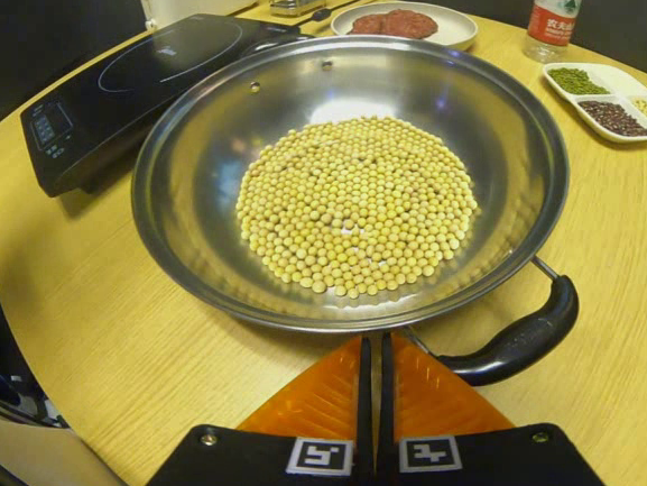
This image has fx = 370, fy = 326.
For this image, determine the depth of the spot at (345,301). A rough figure will do. Reply in plain English. From the lens, the spot at (345,301) is about 205 mm away.
Out of the spot at (241,172) and the spot at (478,347), which one is the farther away? Reply in plain English. Ranking the spot at (241,172) and the spot at (478,347) by depth, the farther comes out as the spot at (241,172).
What's the depth to the spot at (523,440)? A rough figure will do. Reply in plain English. Looking through the camera, the spot at (523,440) is about 67 mm away.
Between the spot at (561,84) and the spot at (250,399), which is at greater depth? Reply in plain English. Between the spot at (561,84) and the spot at (250,399), the one lying at greater depth is the spot at (561,84).
From the spot at (523,440), how far is the spot at (561,84)? A rough figure will do. Reply in plain English. A string stretched from the spot at (523,440) to the spot at (561,84) would measure 408 mm.
Estimate depth: the spot at (288,225). A rough figure will do. Reply in plain English. The estimated depth of the spot at (288,225) from the camera is 238 mm.
how far apart the spot at (345,301) and the spot at (478,347)
A rough figure will do. Reply in plain English. Straight-line distance, the spot at (345,301) to the spot at (478,347): 82 mm.
